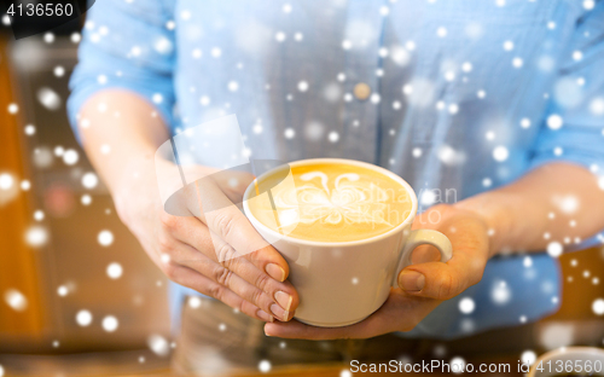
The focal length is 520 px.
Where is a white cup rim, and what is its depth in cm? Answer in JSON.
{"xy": [335, 243], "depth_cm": 28.8}
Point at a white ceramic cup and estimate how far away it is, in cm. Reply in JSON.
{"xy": [347, 262], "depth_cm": 29.7}
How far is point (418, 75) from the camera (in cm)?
44.3
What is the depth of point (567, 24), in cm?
43.3
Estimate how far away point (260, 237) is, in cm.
31.2
